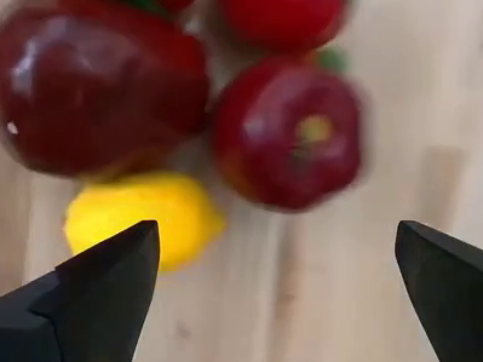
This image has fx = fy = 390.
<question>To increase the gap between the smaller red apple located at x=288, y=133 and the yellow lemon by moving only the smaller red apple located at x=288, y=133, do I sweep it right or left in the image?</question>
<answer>right</answer>
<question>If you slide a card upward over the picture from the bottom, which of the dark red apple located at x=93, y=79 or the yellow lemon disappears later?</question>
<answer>the dark red apple</answer>
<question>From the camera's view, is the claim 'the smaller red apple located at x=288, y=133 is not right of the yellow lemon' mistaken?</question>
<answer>yes</answer>
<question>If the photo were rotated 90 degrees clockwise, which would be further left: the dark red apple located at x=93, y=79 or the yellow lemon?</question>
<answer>the yellow lemon</answer>
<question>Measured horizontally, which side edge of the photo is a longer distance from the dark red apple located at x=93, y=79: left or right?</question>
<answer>right</answer>
